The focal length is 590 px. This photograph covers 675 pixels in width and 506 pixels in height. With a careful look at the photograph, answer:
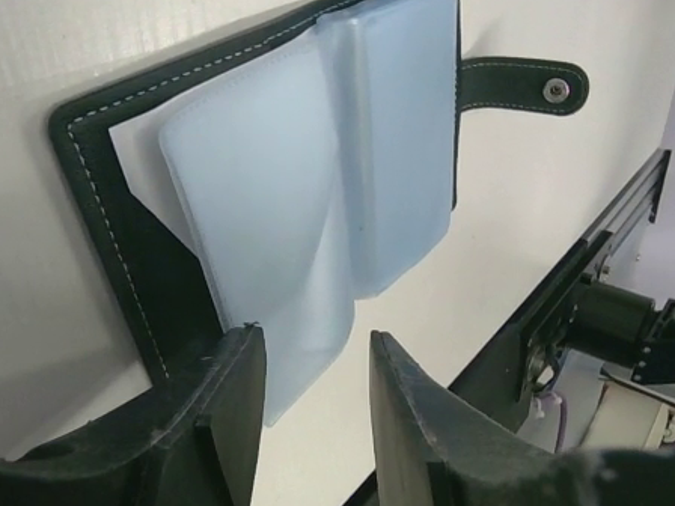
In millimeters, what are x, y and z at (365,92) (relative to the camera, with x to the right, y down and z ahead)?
(8, -46, 173)

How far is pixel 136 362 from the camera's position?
5.83 inches

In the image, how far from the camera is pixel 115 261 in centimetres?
13.1

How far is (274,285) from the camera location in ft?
0.542

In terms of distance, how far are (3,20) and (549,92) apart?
19.2cm

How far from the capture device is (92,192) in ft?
0.399

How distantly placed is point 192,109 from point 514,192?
23.6 centimetres

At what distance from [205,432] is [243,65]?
3.67 inches

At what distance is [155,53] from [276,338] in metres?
0.084

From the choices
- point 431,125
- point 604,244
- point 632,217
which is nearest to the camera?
point 431,125

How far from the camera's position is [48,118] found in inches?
4.47

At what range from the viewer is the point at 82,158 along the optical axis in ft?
0.385

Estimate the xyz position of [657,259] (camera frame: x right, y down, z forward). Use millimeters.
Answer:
(405, 9, 745)

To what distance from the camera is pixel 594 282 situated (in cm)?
49.3

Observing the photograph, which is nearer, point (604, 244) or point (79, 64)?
point (79, 64)

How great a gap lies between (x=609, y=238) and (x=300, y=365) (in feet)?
1.461

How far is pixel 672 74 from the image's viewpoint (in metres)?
0.582

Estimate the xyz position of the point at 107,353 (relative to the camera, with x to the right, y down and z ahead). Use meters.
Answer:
(-0.055, 0.024, 0.140)

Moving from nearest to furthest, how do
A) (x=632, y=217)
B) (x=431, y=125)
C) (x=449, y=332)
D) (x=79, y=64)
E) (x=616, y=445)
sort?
1. (x=79, y=64)
2. (x=431, y=125)
3. (x=449, y=332)
4. (x=632, y=217)
5. (x=616, y=445)

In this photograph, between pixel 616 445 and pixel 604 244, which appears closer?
pixel 604 244

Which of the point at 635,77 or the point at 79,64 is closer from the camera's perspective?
the point at 79,64

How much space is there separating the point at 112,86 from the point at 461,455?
0.098m

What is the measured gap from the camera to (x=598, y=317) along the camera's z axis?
0.468 meters
